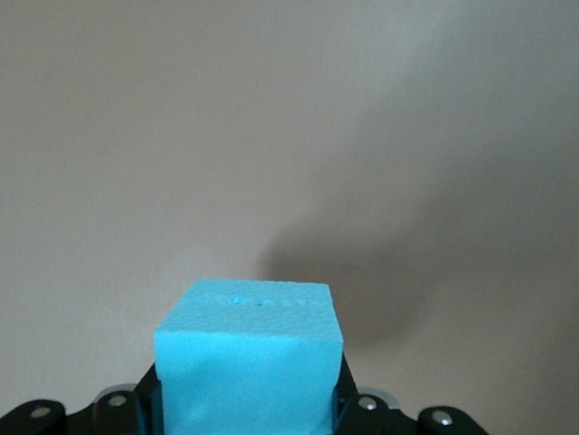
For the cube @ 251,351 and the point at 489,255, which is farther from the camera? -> point at 489,255
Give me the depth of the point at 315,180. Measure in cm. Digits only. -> 22.9
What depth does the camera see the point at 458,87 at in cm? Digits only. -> 22.3
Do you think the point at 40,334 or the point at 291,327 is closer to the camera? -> point at 291,327
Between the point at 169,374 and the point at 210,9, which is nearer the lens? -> point at 169,374
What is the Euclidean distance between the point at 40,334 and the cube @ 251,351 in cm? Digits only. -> 19.3
